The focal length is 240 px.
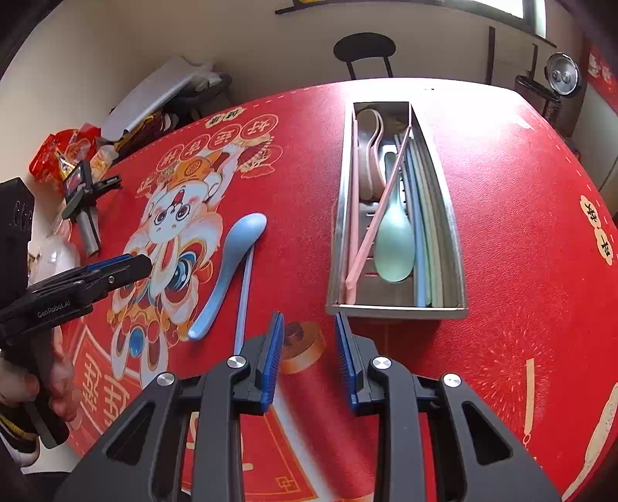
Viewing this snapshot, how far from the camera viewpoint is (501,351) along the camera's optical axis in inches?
5.40

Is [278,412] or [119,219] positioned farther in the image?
[119,219]

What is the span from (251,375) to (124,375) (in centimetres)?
28.0

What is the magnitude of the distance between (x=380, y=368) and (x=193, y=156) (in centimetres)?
45.9

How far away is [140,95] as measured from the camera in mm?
676

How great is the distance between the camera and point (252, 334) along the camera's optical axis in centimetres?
20.3

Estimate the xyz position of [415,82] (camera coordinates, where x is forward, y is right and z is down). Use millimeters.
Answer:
(351, 222, -357)

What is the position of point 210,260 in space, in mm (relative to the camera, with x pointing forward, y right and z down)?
(256, -110, 4)

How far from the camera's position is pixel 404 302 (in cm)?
18.2

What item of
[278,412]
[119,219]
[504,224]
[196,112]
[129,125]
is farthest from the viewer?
[196,112]

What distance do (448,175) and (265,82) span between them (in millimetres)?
1151

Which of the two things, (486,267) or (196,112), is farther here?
(196,112)

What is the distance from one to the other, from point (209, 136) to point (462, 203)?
0.460 metres

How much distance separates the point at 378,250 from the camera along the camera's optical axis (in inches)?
7.83

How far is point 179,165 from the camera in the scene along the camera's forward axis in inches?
15.41

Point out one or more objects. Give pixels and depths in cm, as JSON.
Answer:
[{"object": "light blue chopstick", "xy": [244, 301], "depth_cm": 21.6}, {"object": "rectangular steel utensil tray", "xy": [396, 311], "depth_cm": 14.2}, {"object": "mint green spoon", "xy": [394, 247], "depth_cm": 19.1}]

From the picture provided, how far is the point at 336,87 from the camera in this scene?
0.393 metres

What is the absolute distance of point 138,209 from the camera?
366 mm
